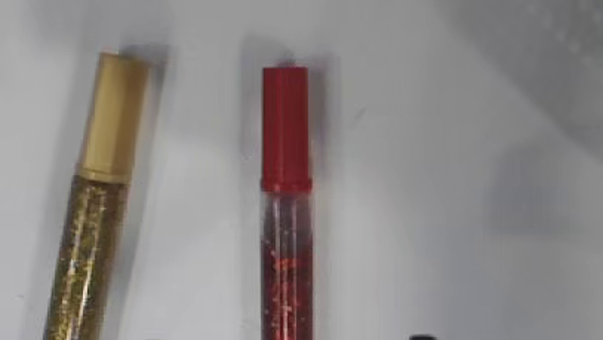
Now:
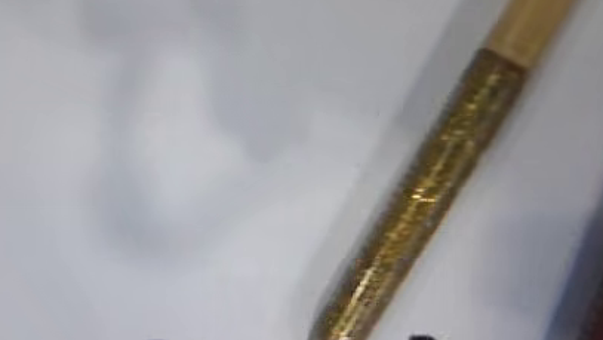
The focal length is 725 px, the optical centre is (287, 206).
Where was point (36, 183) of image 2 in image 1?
out of view
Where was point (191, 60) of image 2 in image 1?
out of view
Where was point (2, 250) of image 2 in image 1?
out of view
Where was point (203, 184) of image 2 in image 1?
out of view
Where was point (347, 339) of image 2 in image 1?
out of view
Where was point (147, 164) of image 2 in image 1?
out of view
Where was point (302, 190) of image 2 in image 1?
out of view
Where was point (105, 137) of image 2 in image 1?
out of view
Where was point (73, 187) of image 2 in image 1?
out of view
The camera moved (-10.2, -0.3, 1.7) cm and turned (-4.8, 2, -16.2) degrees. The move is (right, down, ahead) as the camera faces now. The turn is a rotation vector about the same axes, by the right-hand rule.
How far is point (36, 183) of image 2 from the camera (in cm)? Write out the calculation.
Same point in image 1: out of view, so can't triangulate
Estimated depth ≈ 19.2 cm
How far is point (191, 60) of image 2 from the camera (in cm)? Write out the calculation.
Same point in image 1: out of view, so can't triangulate
Estimated depth ≈ 18.0 cm
